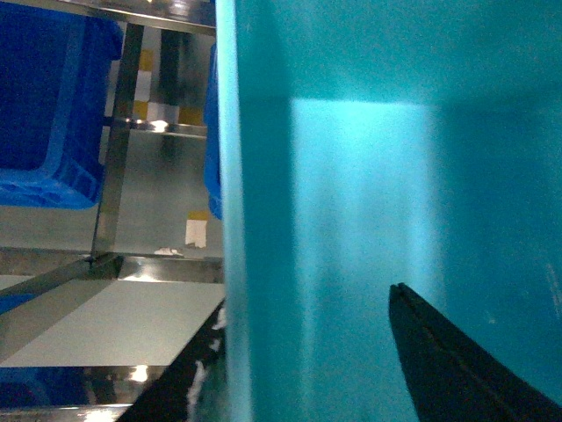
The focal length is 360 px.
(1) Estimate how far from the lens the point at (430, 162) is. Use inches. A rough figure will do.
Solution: Roughly 7 inches.
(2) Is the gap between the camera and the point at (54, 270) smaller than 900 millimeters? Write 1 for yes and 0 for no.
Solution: 1
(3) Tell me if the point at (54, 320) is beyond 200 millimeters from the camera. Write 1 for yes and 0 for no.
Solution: 1
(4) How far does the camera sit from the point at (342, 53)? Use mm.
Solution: That's 148 millimeters.
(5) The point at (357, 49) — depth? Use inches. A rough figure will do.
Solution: 6 inches, roughly.
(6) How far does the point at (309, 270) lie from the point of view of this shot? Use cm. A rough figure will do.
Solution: The camera is 16 centimeters from the point at (309, 270).
